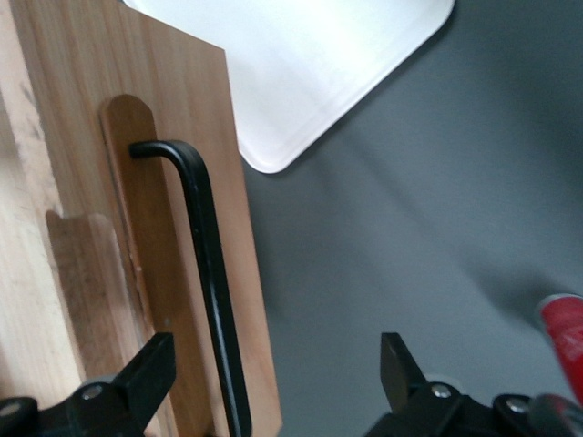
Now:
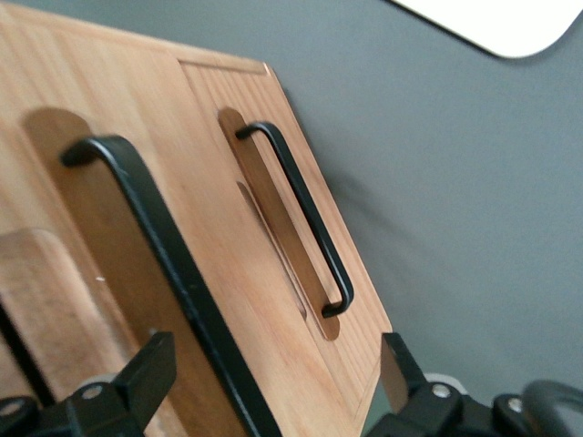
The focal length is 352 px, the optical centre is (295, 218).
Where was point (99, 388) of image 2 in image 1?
on the gripper
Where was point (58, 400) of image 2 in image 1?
on the gripper
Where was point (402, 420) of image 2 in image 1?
on the gripper
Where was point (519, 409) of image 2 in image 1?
on the gripper
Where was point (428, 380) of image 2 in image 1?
on the gripper
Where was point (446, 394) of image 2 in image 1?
on the gripper
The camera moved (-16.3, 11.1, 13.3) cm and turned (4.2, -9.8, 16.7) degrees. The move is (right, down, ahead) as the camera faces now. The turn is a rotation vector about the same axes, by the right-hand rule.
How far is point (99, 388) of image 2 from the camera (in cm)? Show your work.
In image 1: it moves with the camera, so can't triangulate
Depth by eye: about 9.8 cm
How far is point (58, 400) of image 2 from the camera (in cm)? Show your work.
In image 1: it moves with the camera, so can't triangulate
Depth by eye: about 12.1 cm
